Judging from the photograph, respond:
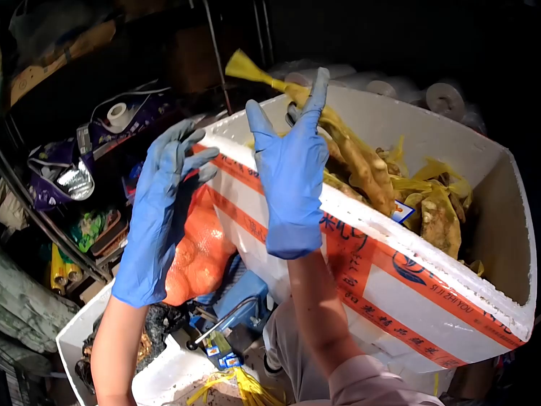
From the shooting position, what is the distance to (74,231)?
807 mm

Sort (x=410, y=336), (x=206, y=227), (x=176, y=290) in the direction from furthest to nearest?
(x=206, y=227) → (x=176, y=290) → (x=410, y=336)

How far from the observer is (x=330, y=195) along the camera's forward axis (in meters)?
0.229

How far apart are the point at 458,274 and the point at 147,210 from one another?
284 mm

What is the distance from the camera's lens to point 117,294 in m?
0.166

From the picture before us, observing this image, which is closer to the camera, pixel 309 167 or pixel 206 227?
pixel 309 167

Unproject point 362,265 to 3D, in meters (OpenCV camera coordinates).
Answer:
(0.100, 0.067, 0.219)

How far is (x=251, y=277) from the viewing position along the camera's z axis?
0.725 meters

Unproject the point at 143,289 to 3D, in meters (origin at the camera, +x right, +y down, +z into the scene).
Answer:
(-0.120, 0.082, 0.174)

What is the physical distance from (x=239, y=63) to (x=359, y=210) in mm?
216

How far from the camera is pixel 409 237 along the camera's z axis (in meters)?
0.176

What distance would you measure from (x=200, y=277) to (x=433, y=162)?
75.6cm

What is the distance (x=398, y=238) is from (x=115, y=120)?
1042 mm

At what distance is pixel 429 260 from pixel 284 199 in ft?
0.482

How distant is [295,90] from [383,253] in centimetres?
19.5

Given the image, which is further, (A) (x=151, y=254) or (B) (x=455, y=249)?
(B) (x=455, y=249)

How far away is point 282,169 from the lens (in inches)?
7.23

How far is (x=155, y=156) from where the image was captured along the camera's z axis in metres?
0.194

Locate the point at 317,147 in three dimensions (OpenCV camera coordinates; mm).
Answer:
(43, -50, 195)

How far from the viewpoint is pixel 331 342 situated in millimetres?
251

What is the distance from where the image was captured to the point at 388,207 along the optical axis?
245 millimetres

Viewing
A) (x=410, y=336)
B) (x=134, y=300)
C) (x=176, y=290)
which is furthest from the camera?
(x=176, y=290)

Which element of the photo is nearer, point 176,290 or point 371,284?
point 371,284
